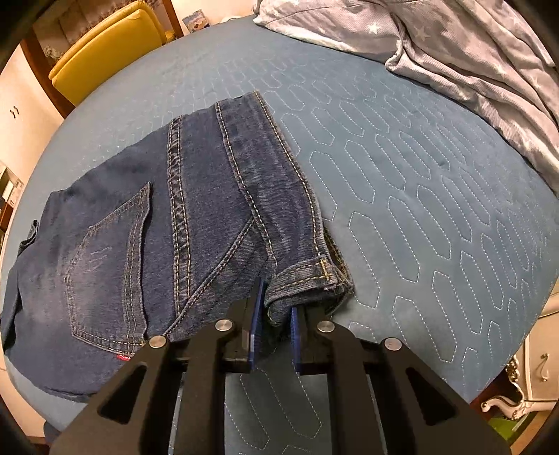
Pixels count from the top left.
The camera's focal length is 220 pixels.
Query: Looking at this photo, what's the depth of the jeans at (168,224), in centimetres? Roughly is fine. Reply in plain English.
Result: The estimated depth of the jeans at (168,224) from the camera is 14 centimeters.
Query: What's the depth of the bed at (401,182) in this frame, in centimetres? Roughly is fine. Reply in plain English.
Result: Relative to the camera, the bed at (401,182) sits at a depth of 16 centimeters.
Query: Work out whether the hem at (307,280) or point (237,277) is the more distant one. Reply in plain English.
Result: When the hem at (307,280) and point (237,277) are compared by camera distance, the farther is point (237,277).
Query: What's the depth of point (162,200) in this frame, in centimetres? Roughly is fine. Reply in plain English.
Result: Looking through the camera, point (162,200) is about 14 centimeters away.
